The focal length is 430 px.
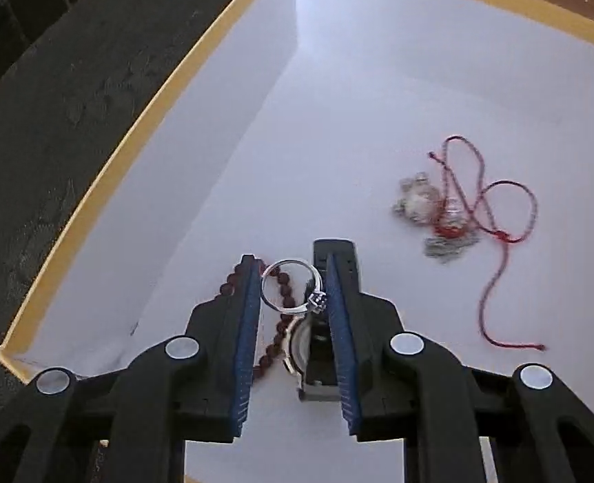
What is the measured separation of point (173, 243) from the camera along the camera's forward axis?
0.257m

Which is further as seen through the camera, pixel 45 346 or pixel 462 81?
pixel 462 81

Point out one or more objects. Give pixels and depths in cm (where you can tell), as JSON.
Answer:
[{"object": "small stone", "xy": [317, 302]}, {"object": "dark patterned desk cover", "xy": [25, 155], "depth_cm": 29.8}]

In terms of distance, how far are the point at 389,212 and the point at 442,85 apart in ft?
0.411

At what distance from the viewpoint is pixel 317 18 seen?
300 millimetres

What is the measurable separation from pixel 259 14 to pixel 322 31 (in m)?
0.085

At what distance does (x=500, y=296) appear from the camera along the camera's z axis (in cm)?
24.9

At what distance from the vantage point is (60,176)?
290 millimetres

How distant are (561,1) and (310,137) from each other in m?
1.372

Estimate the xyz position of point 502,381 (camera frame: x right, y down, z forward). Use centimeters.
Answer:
(4.1, 3.0, 7.6)

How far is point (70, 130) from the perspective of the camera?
12.11 inches

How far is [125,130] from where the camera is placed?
306 mm

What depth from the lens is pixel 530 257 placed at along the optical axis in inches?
10.14

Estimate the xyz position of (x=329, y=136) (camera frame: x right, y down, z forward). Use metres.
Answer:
(0.023, -0.075, 0.297)

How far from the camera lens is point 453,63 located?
0.943ft

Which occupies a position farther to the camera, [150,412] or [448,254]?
[448,254]

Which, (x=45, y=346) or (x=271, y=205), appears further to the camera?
(x=271, y=205)

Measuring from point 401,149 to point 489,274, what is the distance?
0.358ft
